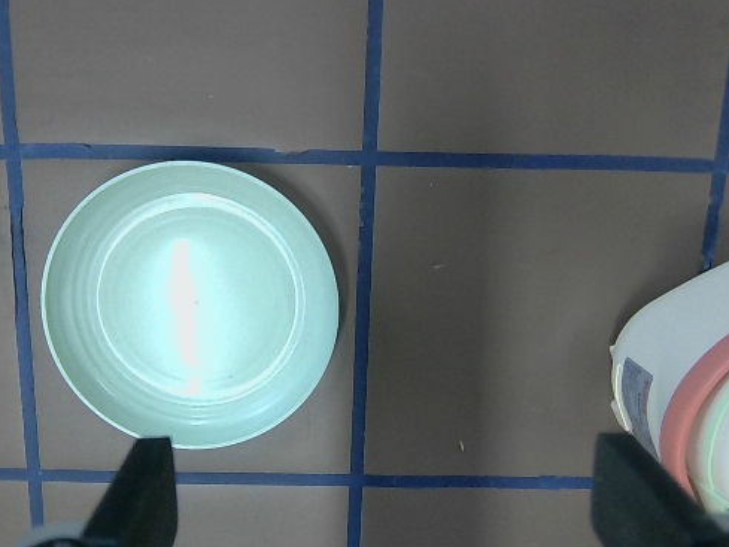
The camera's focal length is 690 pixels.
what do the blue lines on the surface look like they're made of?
They look like strips of blue tape.

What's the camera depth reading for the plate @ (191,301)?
47.9 cm

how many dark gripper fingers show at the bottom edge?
two

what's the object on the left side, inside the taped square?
a pale green plate

